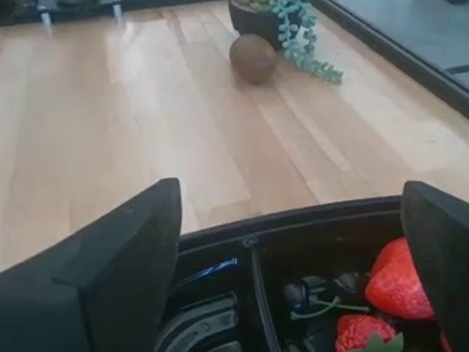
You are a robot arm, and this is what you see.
**To grab the black tupperware, do I steer left or right?**
Left.

**Do you know how far the fingertips are from the brown round fruit?**
394 mm.

**Using the camera on my hand, how far up or down is the black tupperware from where I point?**
Down: 86 mm.

